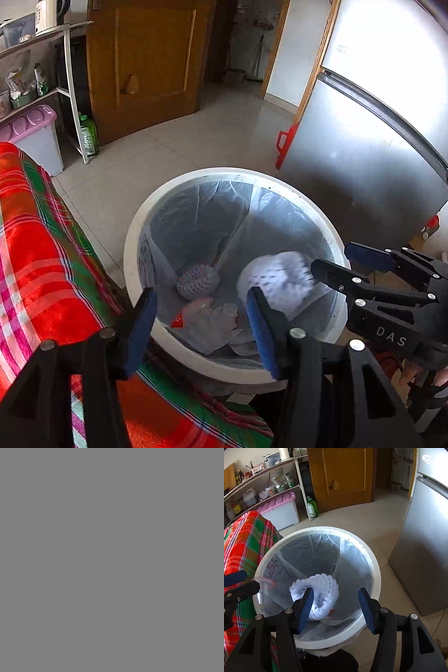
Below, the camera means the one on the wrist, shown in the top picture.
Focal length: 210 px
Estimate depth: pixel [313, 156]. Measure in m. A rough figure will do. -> 0.55
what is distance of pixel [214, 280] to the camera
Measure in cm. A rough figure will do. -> 35
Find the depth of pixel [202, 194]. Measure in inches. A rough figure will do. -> 10
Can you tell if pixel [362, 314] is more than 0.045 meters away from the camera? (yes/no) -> Yes
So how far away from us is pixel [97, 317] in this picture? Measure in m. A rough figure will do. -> 0.11
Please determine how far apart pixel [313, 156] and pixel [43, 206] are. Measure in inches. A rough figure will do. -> 24
